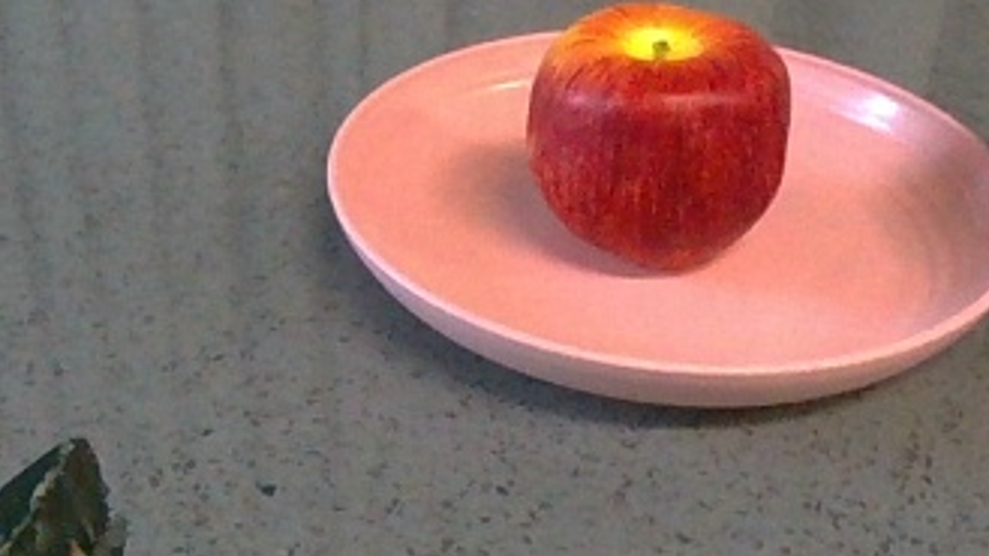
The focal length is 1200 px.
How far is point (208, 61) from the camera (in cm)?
47.7
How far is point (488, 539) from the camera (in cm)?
25.2
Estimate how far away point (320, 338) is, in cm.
31.3
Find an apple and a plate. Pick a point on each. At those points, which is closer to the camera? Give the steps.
Apple: pixel (656, 103), depth: about 29.9 cm
Plate: pixel (891, 238), depth: about 35.0 cm
Depths: 29.9 < 35.0
Answer: apple
